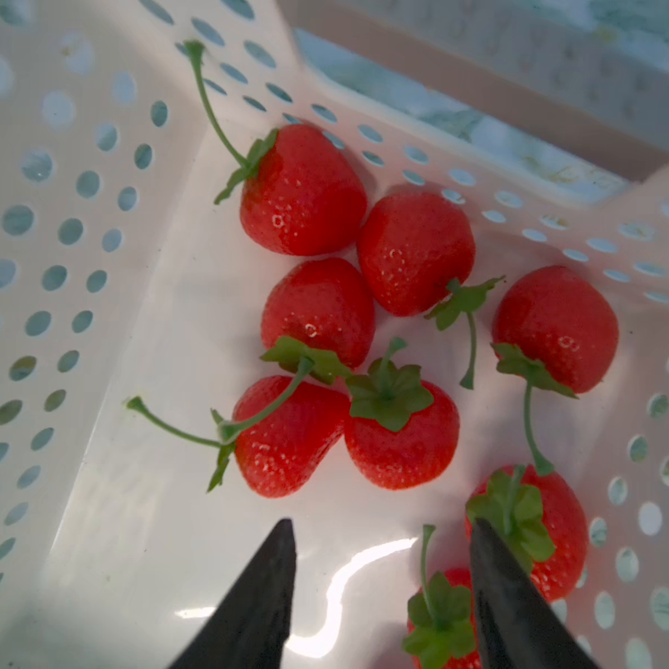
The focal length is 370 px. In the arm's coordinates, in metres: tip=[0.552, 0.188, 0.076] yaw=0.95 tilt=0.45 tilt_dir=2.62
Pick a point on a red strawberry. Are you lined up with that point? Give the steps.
Red strawberry: at (401, 428)
Going straight down, the gripper lands at: (377, 494)
Offset right in the picture ≈ 0.008 m
Offset up in the picture ≈ 0.022 m
Picture right, in the arm's axes = (cos(yaw), sin(yaw)) = (cos(0.95), sin(0.95)) = (0.582, 0.813)
Picture up, in the arm's axes = (-sin(yaw), cos(yaw)) = (-0.813, 0.582)
Move = offset right × picture right + offset up × picture up = 0.008 × (0.582, 0.813) + 0.022 × (-0.813, 0.582) = (-0.013, 0.019) m
New position = tip + move = (0.552, 0.188) + (-0.013, 0.019) = (0.539, 0.207) m
Distance to move = √((-0.013)² + 0.019²) = 0.023 m
Lined up (within 0.02 m)? 0.023 ≥ 0.02, so no
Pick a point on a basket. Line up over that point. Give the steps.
Basket: at (40, 280)
Going straight down, the gripper lands at: (377, 494)
Offset right in the picture ≈ -0.101 m
Offset up in the picture ≈ 0.063 m
Picture right, in the arm's axes = (cos(yaw), sin(yaw)) = (cos(0.95), sin(0.95)) = (0.582, 0.813)
Picture up, in the arm's axes = (-sin(yaw), cos(yaw)) = (-0.813, 0.582)
Move = offset right × picture right + offset up × picture up = -0.101 × (0.582, 0.813) + 0.063 × (-0.813, 0.582) = (-0.110, -0.045) m
New position = tip + move = (0.552, 0.188) + (-0.110, -0.045) = (0.442, 0.143) m
Distance to move = √((-0.110)² + (-0.045)²) = 0.119 m
Lined up already (within 0.02 m)? 0.119 ≥ 0.02, so no
